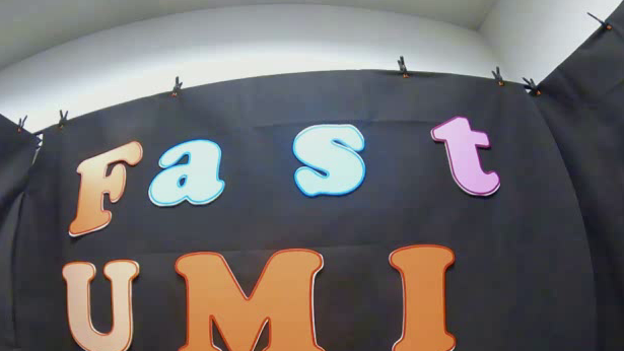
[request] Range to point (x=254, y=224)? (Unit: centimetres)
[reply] 81.1 centimetres
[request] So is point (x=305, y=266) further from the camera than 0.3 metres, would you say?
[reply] Yes
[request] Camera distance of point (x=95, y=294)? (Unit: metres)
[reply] 0.746 metres
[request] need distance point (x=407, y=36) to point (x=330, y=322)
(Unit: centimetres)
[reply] 141.2 centimetres
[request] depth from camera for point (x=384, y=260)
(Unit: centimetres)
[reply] 73.9 centimetres
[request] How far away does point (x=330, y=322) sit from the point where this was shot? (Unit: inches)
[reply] 26.2 inches
